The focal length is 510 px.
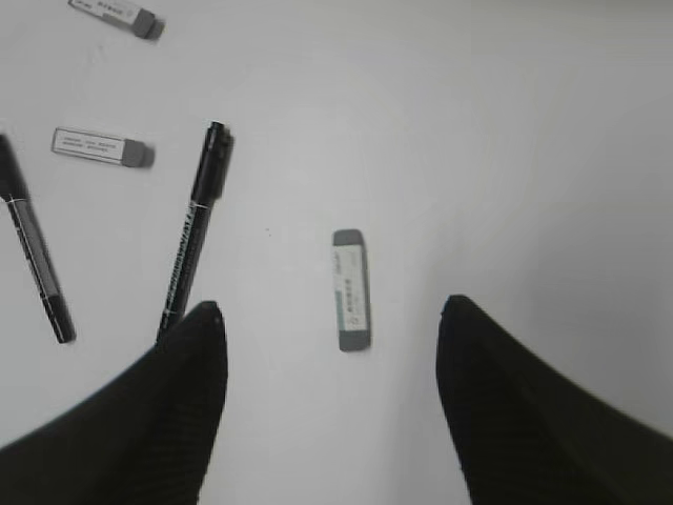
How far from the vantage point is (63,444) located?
0.07m

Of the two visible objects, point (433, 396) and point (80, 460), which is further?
point (433, 396)

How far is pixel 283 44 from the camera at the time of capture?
30.0 cm

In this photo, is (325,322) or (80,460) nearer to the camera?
(80,460)

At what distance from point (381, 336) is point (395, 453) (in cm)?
6.1

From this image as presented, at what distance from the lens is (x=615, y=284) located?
26.4 cm

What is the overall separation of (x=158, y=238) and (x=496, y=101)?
0.674ft

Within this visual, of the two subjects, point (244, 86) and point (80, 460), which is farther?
point (244, 86)

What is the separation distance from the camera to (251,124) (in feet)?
0.98

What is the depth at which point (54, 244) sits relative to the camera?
310 mm

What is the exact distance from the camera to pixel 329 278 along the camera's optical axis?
0.934 feet

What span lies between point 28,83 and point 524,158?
0.30 metres

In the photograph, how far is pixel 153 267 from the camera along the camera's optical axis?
0.30 meters

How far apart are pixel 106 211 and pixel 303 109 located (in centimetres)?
13.1

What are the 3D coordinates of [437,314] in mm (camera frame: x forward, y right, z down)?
(275, 53, 43)

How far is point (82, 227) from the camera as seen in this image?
30.8cm

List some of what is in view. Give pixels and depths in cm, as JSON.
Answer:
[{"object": "pen", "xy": [194, 227], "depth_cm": 29.0}]

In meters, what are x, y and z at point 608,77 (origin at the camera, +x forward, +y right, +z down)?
(0.274, 0.142, -0.082)
